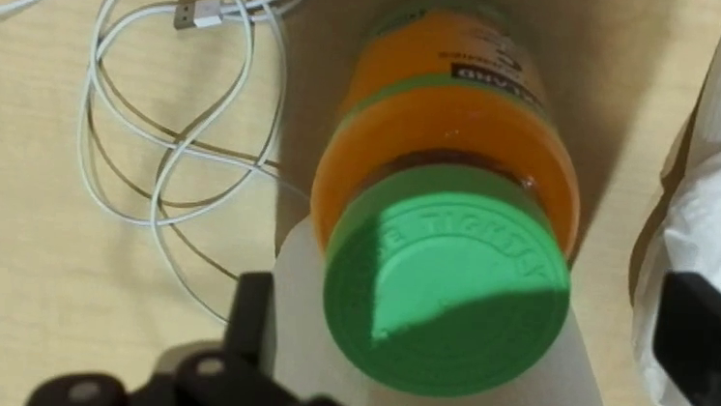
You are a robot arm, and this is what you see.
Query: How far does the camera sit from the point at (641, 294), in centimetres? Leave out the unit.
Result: 39.0
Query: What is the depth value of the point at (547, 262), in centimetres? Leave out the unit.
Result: 19.2
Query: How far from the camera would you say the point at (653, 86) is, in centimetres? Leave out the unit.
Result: 35.8
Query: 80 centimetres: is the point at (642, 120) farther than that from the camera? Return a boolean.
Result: false
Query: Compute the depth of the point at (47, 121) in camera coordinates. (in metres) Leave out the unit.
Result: 0.399
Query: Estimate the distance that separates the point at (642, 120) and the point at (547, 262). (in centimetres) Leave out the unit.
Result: 20.6
